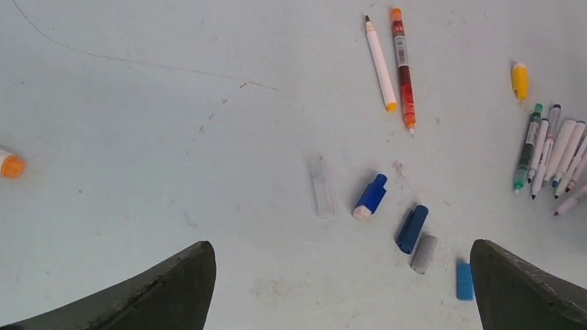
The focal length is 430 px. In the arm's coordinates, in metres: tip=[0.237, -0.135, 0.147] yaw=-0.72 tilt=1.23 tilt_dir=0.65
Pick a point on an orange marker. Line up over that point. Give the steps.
Orange marker: at (407, 98)
Going straight down, the gripper lands at: (231, 286)
Error right in the picture ≈ 0.135 m
Error up in the picture ≈ 0.164 m
Picture right, in the arm's axes = (cos(yaw), sin(yaw)) = (cos(-0.72), sin(-0.72)) = (0.752, -0.659)
Picture up, in the arm's axes = (-sin(yaw), cos(yaw)) = (0.659, 0.752)
Move = error right × picture right + error up × picture up = 0.135 × (0.752, -0.659) + 0.164 × (0.659, 0.752) = (0.210, 0.034) m
New position = tip + move = (0.237, -0.135) + (0.210, 0.034) = (0.447, -0.101) m
Distance to move = √(0.210² + 0.034²) = 0.213 m
Lined up before moving (within 0.02 m)? 0.213 ≥ 0.02, so no
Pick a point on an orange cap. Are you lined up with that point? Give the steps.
Orange cap: at (12, 168)
Going straight down, the gripper lands at: (231, 286)
Error right in the picture ≈ -0.119 m
Error up in the picture ≈ 0.052 m
Picture right, in the arm's axes = (cos(yaw), sin(yaw)) = (cos(-0.72), sin(-0.72)) = (0.752, -0.659)
Picture up, in the arm's axes = (-sin(yaw), cos(yaw)) = (0.659, 0.752)
Move = error right × picture right + error up × picture up = -0.119 × (0.752, -0.659) + 0.052 × (0.659, 0.752) = (-0.055, 0.118) m
New position = tip + move = (0.237, -0.135) + (-0.055, 0.118) = (0.182, -0.017) m
Distance to move = √((-0.055)² + 0.118²) = 0.130 m
Lined up (within 0.02 m)? 0.130 ≥ 0.02, so no
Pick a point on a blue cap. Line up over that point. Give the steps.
Blue cap: at (413, 224)
Going straight down, the gripper lands at: (231, 286)
Error right in the picture ≈ 0.137 m
Error up in the picture ≈ 0.053 m
Picture right, in the arm's axes = (cos(yaw), sin(yaw)) = (cos(-0.72), sin(-0.72)) = (0.752, -0.659)
Picture up, in the arm's axes = (-sin(yaw), cos(yaw)) = (0.659, 0.752)
Move = error right × picture right + error up × picture up = 0.137 × (0.752, -0.659) + 0.053 × (0.659, 0.752) = (0.138, -0.050) m
New position = tip + move = (0.237, -0.135) + (0.138, -0.050) = (0.375, -0.185) m
Distance to move = √(0.138² + (-0.050)²) = 0.147 m
Lined up before moving (within 0.02 m)? 0.147 ≥ 0.02, so no
